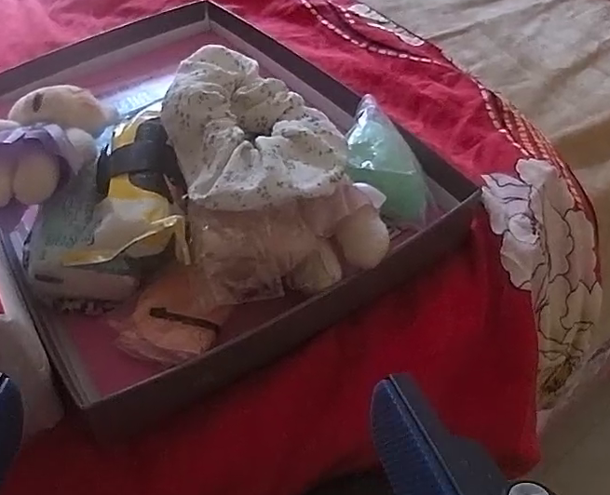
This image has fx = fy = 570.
(1) Depth to point column 251, row 229, please. Measure in cm. Roughly is fine. Reply in plain English.
Solution: Roughly 24 cm from the viewpoint.
(2) How far back from the lens is point column 144, row 321 in cm? Roughly is fine. Reply in plain English.
Solution: Its depth is about 25 cm.
(3) Tell me the distance from the camera to point column 289, row 165. Measure in cm. Roughly is fine. Reply in plain English.
Solution: Somewhere near 24 cm.
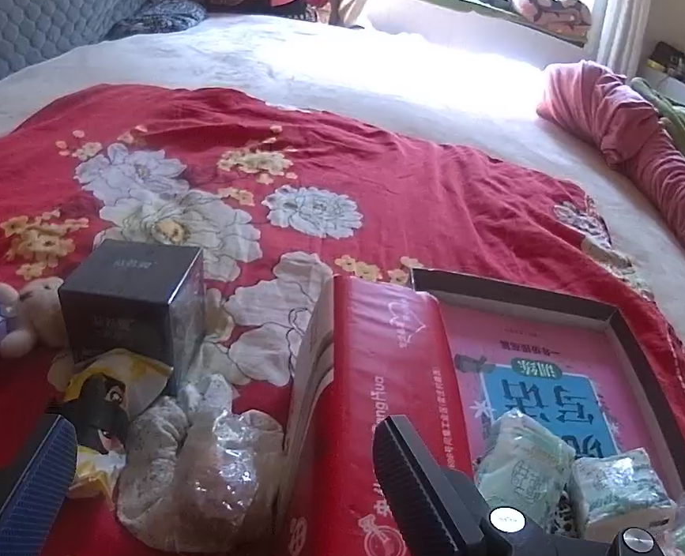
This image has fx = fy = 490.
(4) Depth to point column 155, row 417, please. Measure in cm. Roughly is fine. Reply in plain English.
Solution: Roughly 25 cm from the viewpoint.
(5) How far back from the lens is point column 219, row 257 in cm? Roughly is fine. Reply in plain English.
Solution: Its depth is about 41 cm.
(6) Tell me the distance from the camera to point column 572, row 478. Measure in cm. Roughly is fine. Reply in plain English.
Solution: Somewhere near 27 cm.
